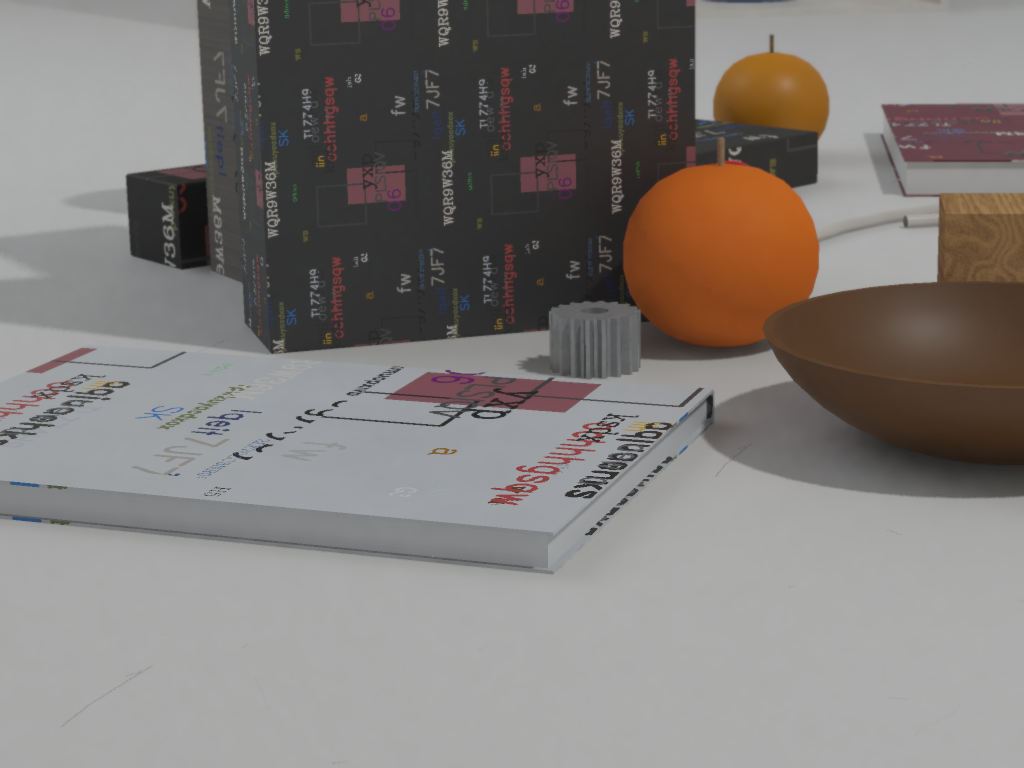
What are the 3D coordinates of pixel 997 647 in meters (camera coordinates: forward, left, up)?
(0.541, -0.115, -0.062)

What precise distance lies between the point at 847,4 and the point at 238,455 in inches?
62.80

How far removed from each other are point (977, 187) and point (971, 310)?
389mm

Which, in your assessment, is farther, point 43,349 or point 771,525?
point 43,349

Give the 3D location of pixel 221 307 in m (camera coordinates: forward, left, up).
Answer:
(0.931, 0.119, 0.031)

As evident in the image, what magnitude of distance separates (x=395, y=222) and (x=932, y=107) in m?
0.584

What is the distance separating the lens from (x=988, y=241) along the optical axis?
2.754ft

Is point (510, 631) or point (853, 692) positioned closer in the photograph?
point (853, 692)

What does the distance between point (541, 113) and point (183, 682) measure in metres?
0.379

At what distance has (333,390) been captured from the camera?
2.449ft

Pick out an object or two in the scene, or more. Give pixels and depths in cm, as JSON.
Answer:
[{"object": "gear", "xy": [595, 339], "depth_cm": 80.0}]

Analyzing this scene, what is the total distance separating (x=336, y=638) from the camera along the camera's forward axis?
1.823 feet

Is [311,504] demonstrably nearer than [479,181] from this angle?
Yes

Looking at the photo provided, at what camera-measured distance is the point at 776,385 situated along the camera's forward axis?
788mm

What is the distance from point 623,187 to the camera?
0.872m

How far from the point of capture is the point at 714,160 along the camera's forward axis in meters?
1.140

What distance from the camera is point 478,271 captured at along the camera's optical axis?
0.864 meters

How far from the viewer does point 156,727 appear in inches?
19.83
